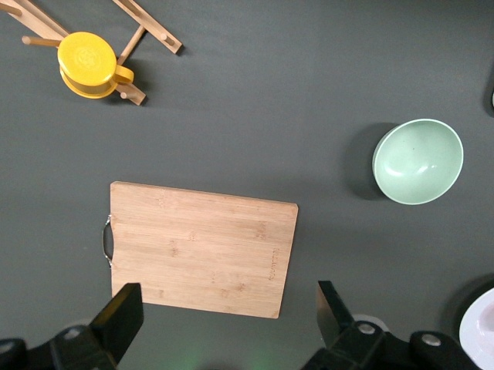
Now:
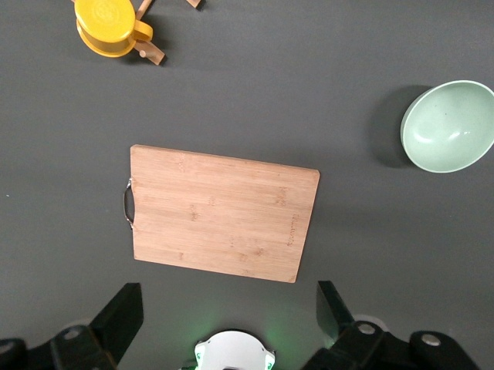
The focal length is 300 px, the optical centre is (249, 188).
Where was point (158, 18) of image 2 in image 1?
[140, 62]
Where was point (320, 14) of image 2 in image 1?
[292, 59]
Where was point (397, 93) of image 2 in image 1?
[367, 130]
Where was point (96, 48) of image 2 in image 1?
[78, 91]
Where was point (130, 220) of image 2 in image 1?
[109, 258]
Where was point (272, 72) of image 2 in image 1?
[248, 112]
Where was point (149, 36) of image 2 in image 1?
[130, 79]
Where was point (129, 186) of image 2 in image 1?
[108, 222]
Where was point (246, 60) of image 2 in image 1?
[224, 100]
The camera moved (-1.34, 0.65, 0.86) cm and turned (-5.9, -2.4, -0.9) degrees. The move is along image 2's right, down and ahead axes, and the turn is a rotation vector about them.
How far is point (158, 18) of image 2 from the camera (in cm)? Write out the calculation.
Same point in image 1: (140, 62)
Lens distortion: small
With the camera's turn undone = (140, 62) rotated by (5.9, 2.4, 0.9) degrees = (151, 24)
Parallax in x = 151 - 158 = -7 px, too small to triangulate
Estimated depth: about 45.1 cm
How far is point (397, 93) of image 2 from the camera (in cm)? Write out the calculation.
Same point in image 1: (367, 130)
Lens distortion: small
With the camera's turn undone = (367, 130) rotated by (5.9, 2.4, 0.9) degrees = (386, 98)
Parallax in x = 386 - 397 = -11 px
Pixels from centre = 386 - 249 = 137 px
Depth = (focal length * move right - pixels from centre * move ahead) / parallax = (300 * (-1.34) - 137 * 0.86) / (-11) = (-402 - 117.82) / (-11) = -519.82 / (-11) = 47.3 cm
